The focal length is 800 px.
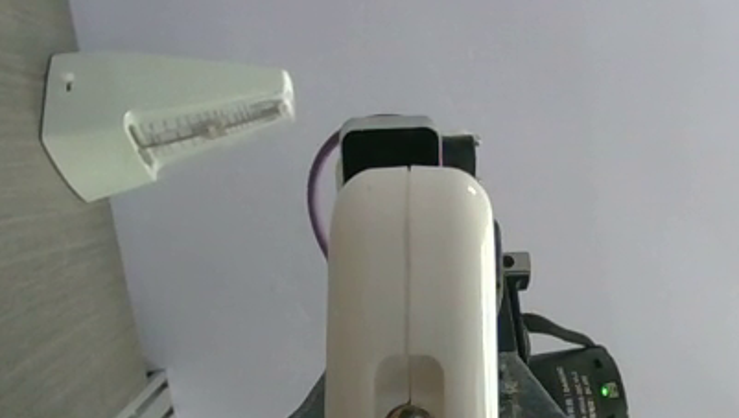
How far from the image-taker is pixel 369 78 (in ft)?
2.755

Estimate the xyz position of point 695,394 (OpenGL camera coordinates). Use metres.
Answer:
(0.375, -0.213, -0.868)

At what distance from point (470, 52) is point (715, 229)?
1.101 feet

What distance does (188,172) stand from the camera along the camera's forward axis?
0.845 m

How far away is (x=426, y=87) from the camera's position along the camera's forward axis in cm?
84.1

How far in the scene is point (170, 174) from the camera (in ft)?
2.770

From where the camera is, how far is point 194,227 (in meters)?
0.850

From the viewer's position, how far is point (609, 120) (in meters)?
0.845

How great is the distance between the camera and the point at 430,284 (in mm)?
78

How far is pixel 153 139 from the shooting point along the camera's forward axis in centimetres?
71.6

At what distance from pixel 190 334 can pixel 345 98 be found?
0.297m

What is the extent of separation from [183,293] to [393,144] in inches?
22.63

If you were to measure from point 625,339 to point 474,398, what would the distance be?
84.3 cm

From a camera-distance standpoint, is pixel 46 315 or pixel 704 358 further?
pixel 704 358

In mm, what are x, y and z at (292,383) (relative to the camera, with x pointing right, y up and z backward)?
(-82, -190, -864)

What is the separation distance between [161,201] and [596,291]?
474mm

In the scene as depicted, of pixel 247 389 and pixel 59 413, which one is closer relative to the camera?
pixel 59 413

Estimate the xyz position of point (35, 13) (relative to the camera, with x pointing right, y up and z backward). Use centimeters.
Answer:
(-27.9, 16.4, -71.3)

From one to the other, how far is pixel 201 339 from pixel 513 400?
0.784m

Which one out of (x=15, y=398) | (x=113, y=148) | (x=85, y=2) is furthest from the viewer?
(x=85, y=2)

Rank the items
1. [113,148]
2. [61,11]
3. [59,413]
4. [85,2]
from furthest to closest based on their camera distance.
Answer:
[85,2], [61,11], [113,148], [59,413]

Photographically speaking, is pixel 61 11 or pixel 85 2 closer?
pixel 61 11

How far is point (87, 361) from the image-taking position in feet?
2.235
